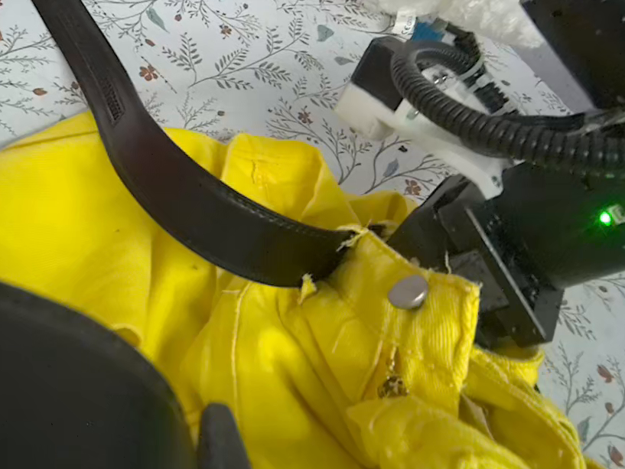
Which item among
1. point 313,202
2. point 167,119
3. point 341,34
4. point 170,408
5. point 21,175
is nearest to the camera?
point 170,408

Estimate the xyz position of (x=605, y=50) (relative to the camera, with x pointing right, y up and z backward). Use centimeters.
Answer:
(10.3, 6.4, -20.7)

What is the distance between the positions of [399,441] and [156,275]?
0.140 metres

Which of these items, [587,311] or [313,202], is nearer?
[313,202]

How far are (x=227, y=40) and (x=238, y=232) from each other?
255 mm

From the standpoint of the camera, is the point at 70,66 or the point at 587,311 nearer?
the point at 70,66

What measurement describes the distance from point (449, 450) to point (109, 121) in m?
0.221

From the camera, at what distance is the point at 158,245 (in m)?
0.279

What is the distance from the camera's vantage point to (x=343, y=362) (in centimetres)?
23.9

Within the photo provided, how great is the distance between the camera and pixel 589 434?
41.4 cm

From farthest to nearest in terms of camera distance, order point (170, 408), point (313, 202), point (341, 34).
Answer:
point (341, 34)
point (313, 202)
point (170, 408)

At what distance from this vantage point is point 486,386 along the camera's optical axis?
0.760 ft

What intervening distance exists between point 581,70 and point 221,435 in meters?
0.199

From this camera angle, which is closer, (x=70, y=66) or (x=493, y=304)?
(x=493, y=304)

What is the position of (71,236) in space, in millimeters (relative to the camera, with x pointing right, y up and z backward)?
(-126, -2, -253)

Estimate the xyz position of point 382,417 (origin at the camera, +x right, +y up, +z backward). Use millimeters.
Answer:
(22, -61, -213)

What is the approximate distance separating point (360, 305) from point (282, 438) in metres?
0.063

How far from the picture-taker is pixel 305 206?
1.064 ft

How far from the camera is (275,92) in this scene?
441 millimetres

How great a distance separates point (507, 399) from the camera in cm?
23.1

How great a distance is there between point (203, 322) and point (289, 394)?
61 mm

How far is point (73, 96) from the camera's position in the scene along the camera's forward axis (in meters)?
0.341

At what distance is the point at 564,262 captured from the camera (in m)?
0.250
